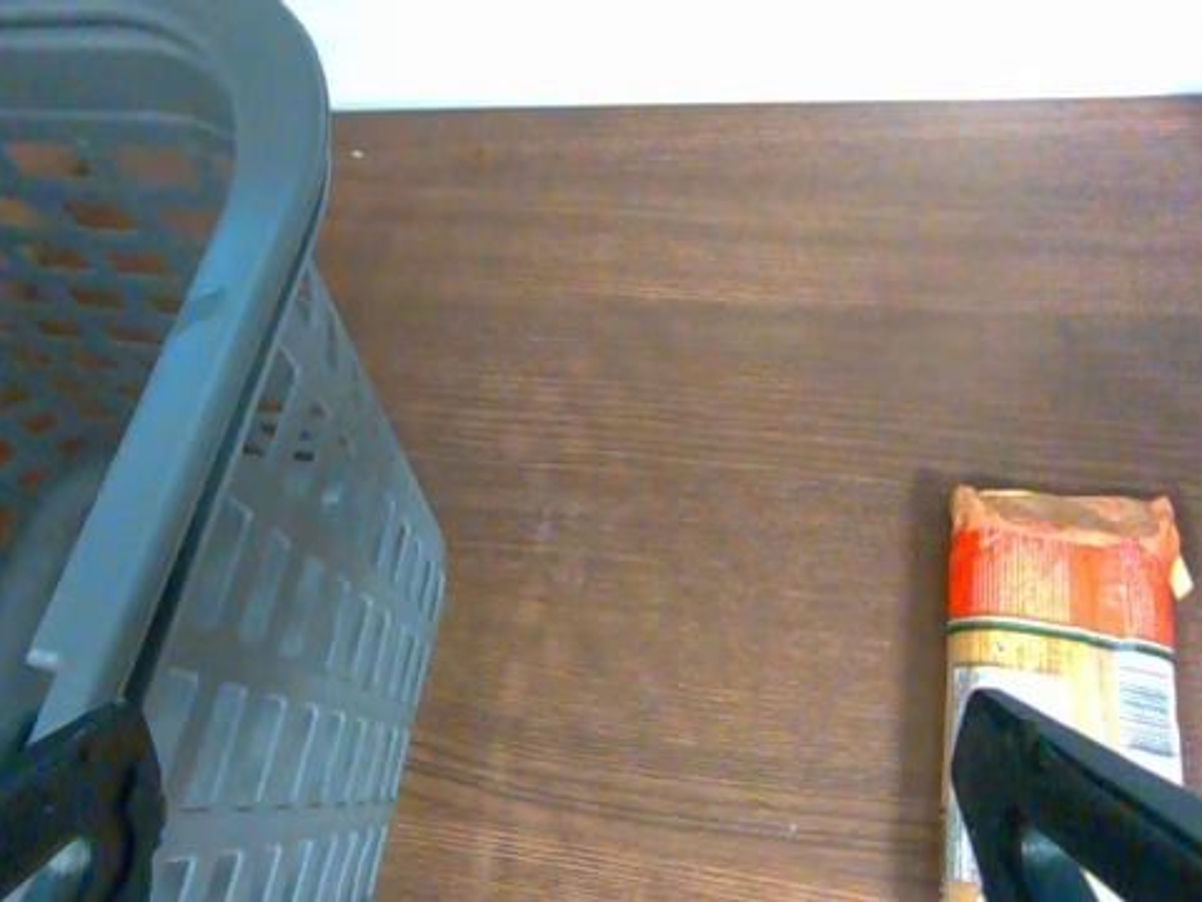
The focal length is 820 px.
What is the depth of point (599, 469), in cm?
42.6
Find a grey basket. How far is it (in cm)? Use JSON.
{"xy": [111, 139], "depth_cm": 22.8}
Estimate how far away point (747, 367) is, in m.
0.436
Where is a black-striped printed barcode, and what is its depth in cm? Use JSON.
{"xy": [1145, 700], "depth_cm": 31.4}
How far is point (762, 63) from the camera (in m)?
0.489
